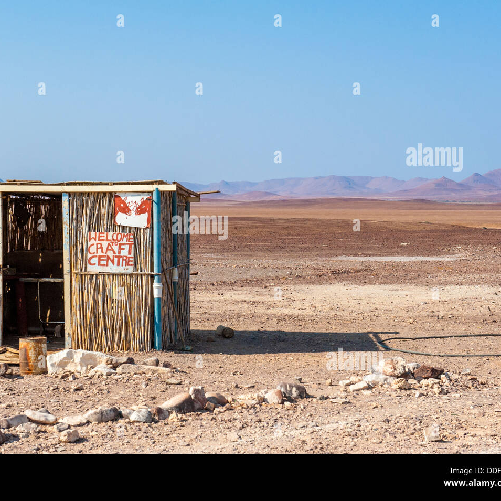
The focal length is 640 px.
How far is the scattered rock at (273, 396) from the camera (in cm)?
737.1
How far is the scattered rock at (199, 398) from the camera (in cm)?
713.7
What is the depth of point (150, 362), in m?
8.891
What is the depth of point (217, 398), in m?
7.285
